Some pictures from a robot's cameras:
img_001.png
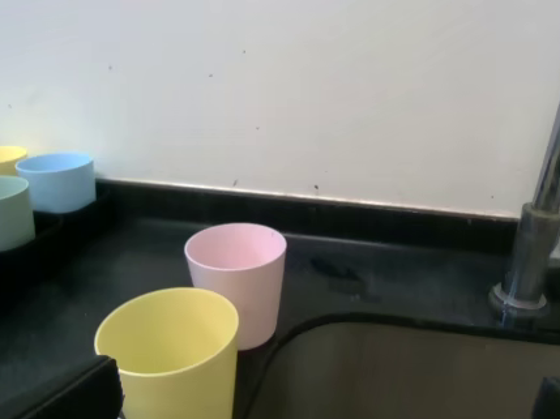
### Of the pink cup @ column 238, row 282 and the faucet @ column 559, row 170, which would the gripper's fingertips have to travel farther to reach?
faucet

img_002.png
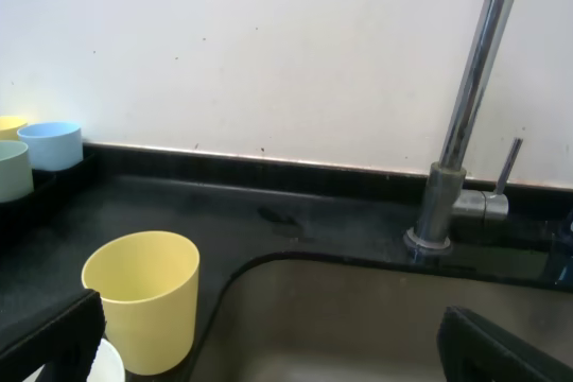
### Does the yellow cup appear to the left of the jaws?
yes

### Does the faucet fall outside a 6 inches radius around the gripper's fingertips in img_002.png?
yes

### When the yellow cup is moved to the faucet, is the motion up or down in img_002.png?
up

